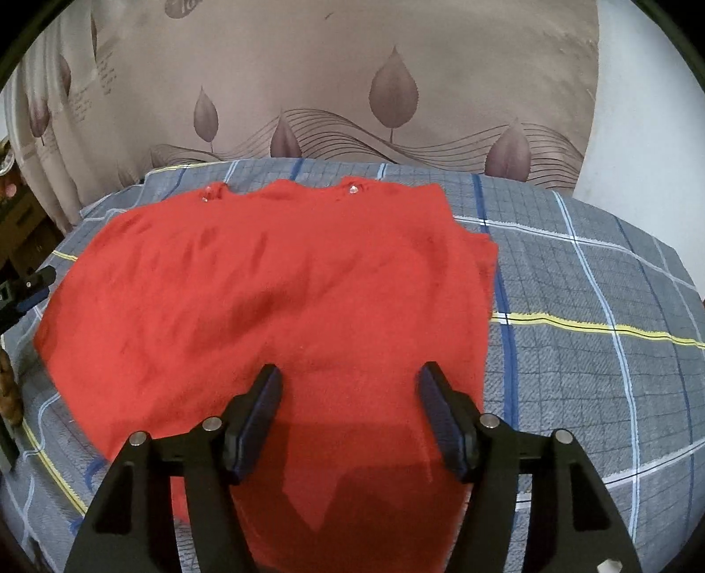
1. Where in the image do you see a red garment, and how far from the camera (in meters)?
(264, 300), 0.140 metres
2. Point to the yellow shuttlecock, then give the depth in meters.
not in frame
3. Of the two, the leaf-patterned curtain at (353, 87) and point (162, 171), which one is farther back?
point (162, 171)
